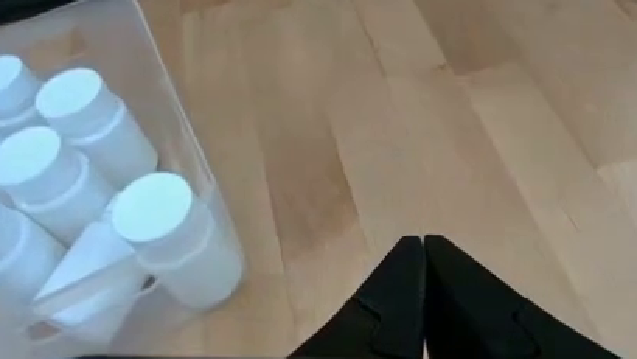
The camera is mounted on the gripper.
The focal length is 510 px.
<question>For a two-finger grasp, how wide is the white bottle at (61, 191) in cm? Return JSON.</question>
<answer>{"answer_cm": 3.9}</answer>
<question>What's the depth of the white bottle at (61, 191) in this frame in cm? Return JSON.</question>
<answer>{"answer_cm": 25.1}</answer>
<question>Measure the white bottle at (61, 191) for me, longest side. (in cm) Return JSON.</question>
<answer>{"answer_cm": 5.8}</answer>
